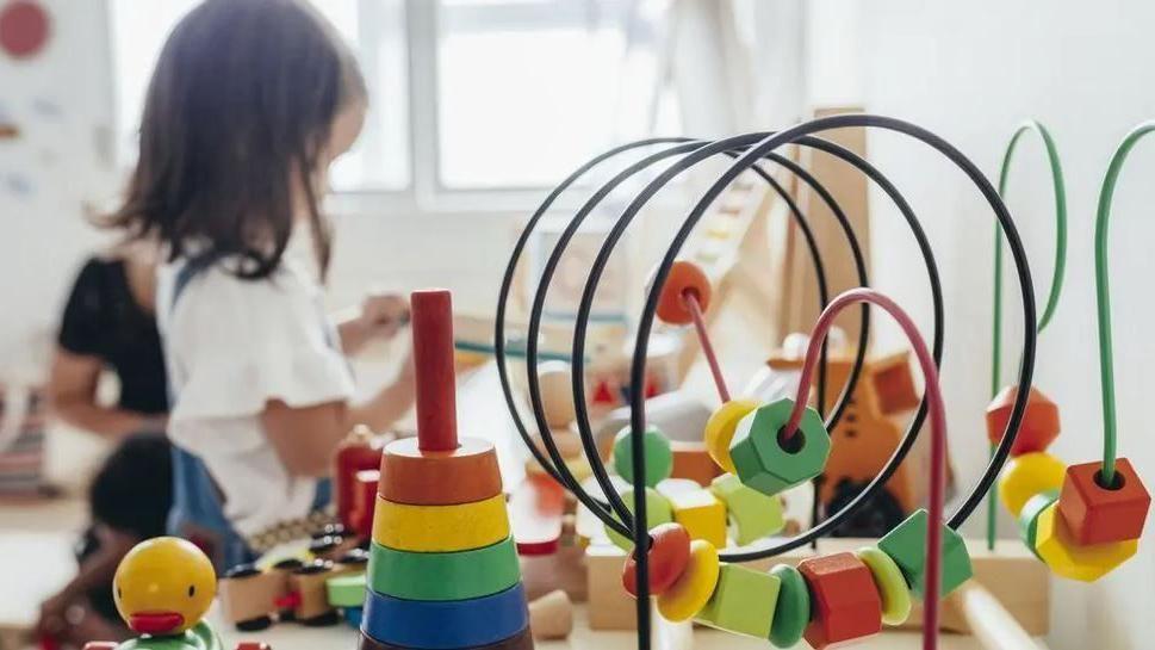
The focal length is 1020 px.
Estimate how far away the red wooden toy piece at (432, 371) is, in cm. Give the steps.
Endpoints: (431, 290), (438, 452)
Real size: about 5.4 cm
Apparent size = sqrt((438 - 431)^2 + (452 - 290)^2) = 162 px
Depth = focal length * real size / apparent size = 1020 * 5.4 / 162 = 34.0 cm
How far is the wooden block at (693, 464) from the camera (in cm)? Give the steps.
Endpoints: (671, 473), (722, 473)
Real size: about 3.0 cm
Apparent size = 722 - 671 = 51 px
Depth = focal length * real size / apparent size = 1020 * 3.0 / 51 = 60.0 cm
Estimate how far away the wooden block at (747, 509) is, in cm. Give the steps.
Endpoints: (728, 473), (759, 540)
Real size: about 3.2 cm
Apparent size = sqrt((759 - 728)^2 + (540 - 473)^2) = 74 px
Depth = focal length * real size / apparent size = 1020 * 3.2 / 74 = 44.1 cm
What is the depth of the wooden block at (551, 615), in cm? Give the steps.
Endpoints: (555, 590), (555, 640)
Real size: about 2.5 cm
Apparent size = 640 - 590 = 50 px
Depth = focal length * real size / apparent size = 1020 * 2.5 / 50 = 51.0 cm
